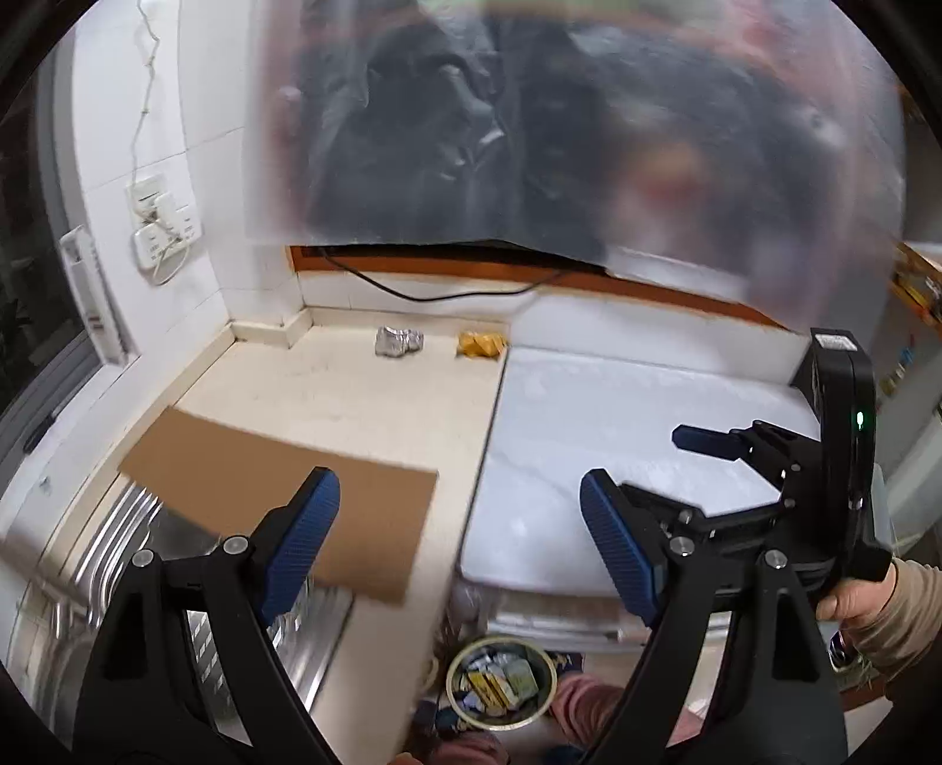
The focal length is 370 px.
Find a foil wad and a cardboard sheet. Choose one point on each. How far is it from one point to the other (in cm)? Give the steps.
Foil wad: at (399, 342), depth ≈ 59.1 cm
Cardboard sheet: at (283, 489), depth ≈ 39.9 cm
Gap in the image plane ≈ 22.9 cm
Depth gap = 59.1 − 39.9 = 19.2 cm
Straight-line distance = √(gap in the image plane² + depth gap²) = √(22.9² + 19.2²) = 29.9 cm
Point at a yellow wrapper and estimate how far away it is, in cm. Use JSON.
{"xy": [481, 345], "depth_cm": 59.7}
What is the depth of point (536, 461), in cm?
44.5
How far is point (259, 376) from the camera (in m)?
0.586
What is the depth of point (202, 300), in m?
0.583
